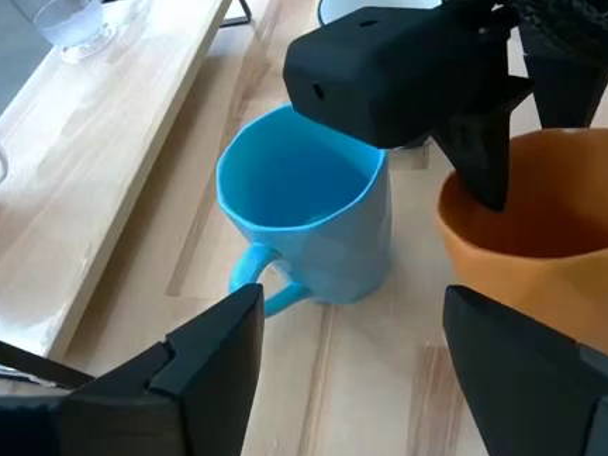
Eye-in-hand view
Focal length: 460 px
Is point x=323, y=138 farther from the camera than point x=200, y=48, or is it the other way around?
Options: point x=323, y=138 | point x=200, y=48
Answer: point x=200, y=48
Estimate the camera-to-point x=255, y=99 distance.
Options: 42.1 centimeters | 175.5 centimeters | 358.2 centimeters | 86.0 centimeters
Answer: 42.1 centimeters
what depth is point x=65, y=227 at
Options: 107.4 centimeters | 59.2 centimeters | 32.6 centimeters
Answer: 32.6 centimeters
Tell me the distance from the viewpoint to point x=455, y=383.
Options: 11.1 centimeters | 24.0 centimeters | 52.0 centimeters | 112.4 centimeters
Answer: 24.0 centimeters
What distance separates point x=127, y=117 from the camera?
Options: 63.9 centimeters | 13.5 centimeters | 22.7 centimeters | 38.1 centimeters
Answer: 38.1 centimeters
